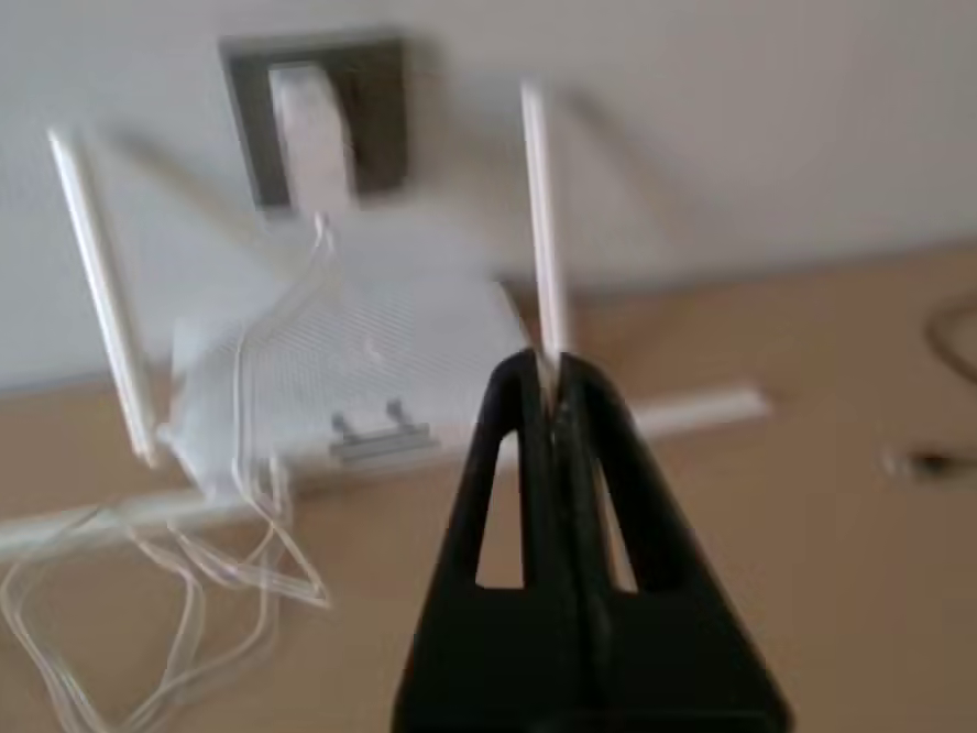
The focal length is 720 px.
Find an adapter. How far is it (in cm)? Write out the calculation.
Location: (314, 144)
Endpoints: (300, 66), (329, 216)
Apparent size = √((329 - 300)² + (216 - 66)²) = 153 px
Actual size ≈ 7.3 cm
Distance = focal length · actual size / apparent size = 720 · 7.3 / 153 = 34.4 cm
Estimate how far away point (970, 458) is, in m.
0.389
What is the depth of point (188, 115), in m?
0.353
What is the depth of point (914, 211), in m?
0.524
